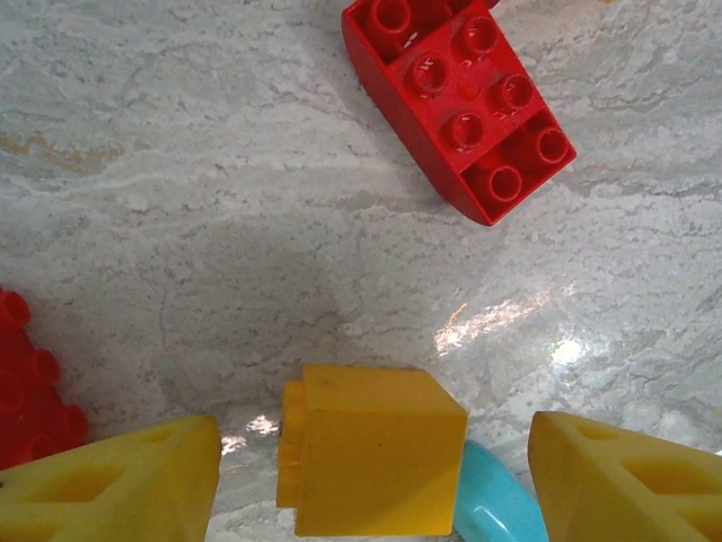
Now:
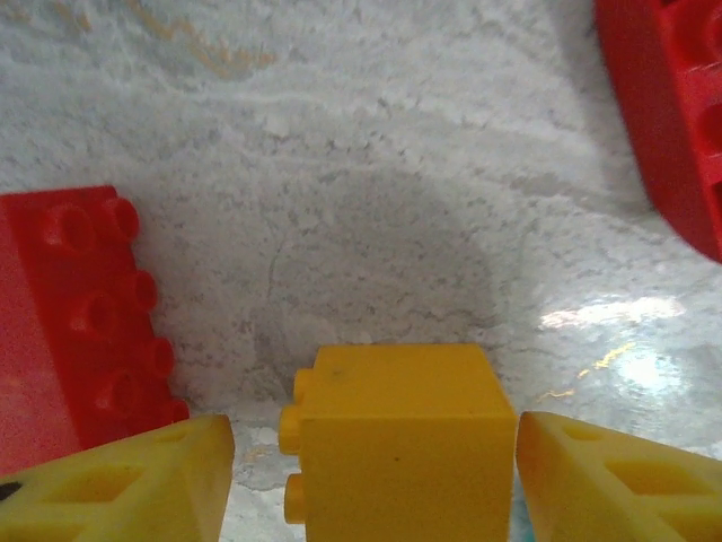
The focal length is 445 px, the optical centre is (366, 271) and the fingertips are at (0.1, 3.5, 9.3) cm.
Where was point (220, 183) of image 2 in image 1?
[98, 259]
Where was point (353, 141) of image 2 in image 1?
[203, 201]
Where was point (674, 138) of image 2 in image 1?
[430, 147]
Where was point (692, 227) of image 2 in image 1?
[465, 206]
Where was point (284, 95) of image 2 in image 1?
[137, 177]
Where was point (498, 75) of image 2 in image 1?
[302, 128]
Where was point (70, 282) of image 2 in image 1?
out of view
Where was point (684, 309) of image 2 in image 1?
[492, 268]
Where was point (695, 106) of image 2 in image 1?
[431, 124]
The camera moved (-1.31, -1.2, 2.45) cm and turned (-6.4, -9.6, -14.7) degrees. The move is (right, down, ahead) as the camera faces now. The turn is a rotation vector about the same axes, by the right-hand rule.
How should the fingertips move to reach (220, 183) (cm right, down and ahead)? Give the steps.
In image 1: (98, 259)
Lens distortion: small
With the camera's turn undone = (98, 259) rotated by (6.4, 9.6, 14.7) degrees = (204, 158)
Shift in y = 158 - 183 = -25 px
Pixels from centre = 158 - 271 = -113 px
Depth = (focal length * move down - pixels from centre * move ahead) / shift = (445 * (-1.2) - (-113) * 2.45) / (-25) = (-534 - (-276.85)) / (-25) = -257.15 / (-25) = 10.3 cm
Right of the camera = (x - centre x) * depth / focal length = (220 - 366) * 10.3 / 445 = -3.4 cm
Down from the camera = (y - centre y) * depth / focal length = (183 - 271) * 10.3 / 445 = -2.0 cm
From the fingertips = (right, down, depth) - fingertips = (-3.4, -2.0, 10.3) - (0.1, 3.5, 9.3) = (-3.5, -5.5, 1.0) cm
Between the fingers? no
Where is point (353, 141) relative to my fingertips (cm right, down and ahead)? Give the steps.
In image 1: (203, 201)
Lens distortion: small
With the camera's turn undone = (203, 201) rotated by (6.4, 9.6, 14.7) degrees = (308, 124)
Shift in x = 308 - 353 = -45 px
Pixels from centre = 308 - 366 = -58 px
Depth = (focal length * move right - pixels from centre * move ahead) / shift = (445 * (-1.31) - (-58) * 2.45) / (-45) = (-582.95 - (-142.1)) / (-45) = -440.85 / (-45) = 9.8 cm
Right of the camera = (x - centre x) * depth / focal length = (353 - 366) * 9.8 / 445 = -0.3 cm
Down from the camera = (y - centre y) * depth / focal length = (141 - 271) * 9.8 / 445 = -2.9 cm
From the fingertips = (right, down, depth) - fingertips = (-0.3, -2.9, 9.8) - (0.1, 3.5, 9.3) = (-0.4, -6.4, 0.5) cm
Between the fingers? no
